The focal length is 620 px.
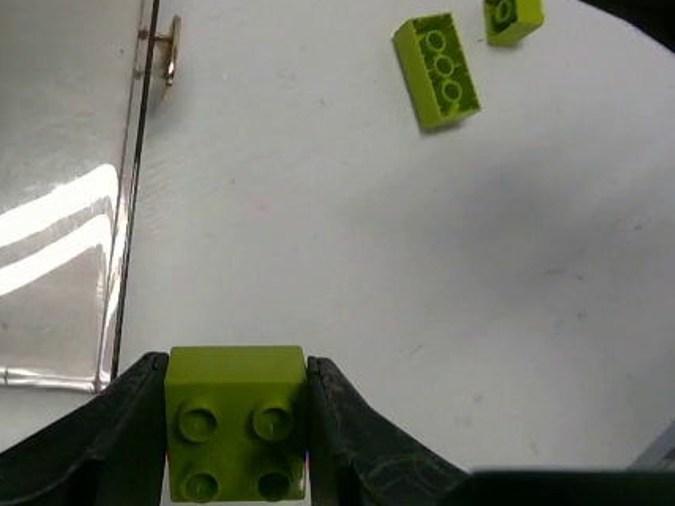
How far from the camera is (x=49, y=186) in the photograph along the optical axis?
0.308 meters

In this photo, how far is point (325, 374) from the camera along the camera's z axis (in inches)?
4.98

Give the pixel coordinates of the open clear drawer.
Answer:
(5, 232)

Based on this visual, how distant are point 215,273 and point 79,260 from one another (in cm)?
7.2

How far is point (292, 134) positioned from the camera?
1.213ft

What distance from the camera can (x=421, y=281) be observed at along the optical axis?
391 mm

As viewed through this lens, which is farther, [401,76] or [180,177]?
[401,76]

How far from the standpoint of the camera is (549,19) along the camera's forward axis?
467 mm

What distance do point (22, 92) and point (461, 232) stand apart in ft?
0.885

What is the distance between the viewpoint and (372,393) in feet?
1.201

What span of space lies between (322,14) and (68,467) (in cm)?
36.1

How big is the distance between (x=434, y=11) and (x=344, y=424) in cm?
38.1

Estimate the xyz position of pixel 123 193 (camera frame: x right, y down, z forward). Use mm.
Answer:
(-114, -32, 323)

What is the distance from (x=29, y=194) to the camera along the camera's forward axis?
303mm

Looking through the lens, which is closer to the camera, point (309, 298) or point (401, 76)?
point (309, 298)

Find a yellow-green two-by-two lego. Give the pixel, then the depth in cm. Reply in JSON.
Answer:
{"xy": [237, 421], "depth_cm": 13.1}

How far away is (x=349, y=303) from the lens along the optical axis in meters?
0.368

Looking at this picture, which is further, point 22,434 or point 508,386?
point 508,386

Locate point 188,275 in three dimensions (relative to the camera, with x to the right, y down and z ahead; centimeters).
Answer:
(-8.1, 1.2, 33.1)
